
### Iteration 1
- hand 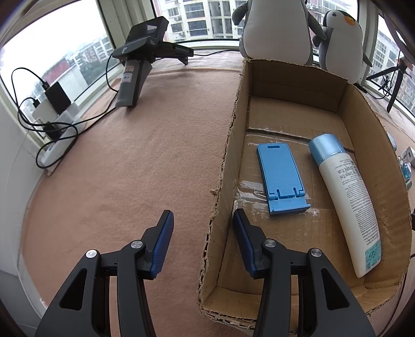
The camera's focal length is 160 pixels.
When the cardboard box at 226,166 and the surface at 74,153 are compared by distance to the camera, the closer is the cardboard box at 226,166.
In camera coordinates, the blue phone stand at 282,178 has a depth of 5.3 inches.

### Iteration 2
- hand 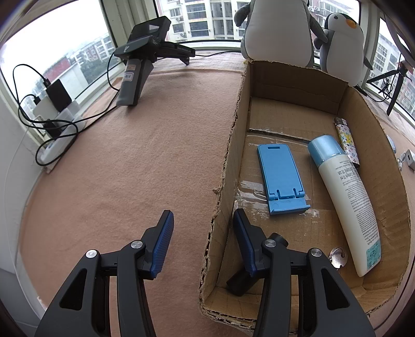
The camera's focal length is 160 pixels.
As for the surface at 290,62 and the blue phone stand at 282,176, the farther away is the surface at 290,62.
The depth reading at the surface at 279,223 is 4.7 inches.

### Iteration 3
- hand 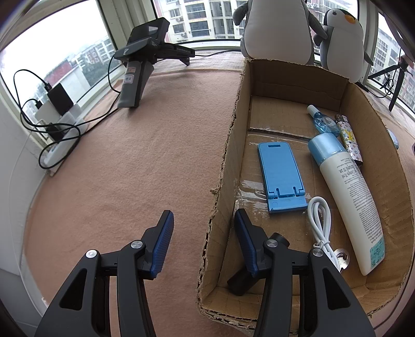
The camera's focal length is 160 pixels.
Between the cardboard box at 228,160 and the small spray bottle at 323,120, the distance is 5.9 inches.
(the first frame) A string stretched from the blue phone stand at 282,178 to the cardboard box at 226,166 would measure 2.8 inches.
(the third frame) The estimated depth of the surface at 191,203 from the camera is 5.7 inches.
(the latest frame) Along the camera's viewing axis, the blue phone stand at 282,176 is 5.2 inches out.
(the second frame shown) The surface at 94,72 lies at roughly 12.5 inches from the camera.
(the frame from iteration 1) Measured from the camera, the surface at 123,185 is 6.5 inches away.
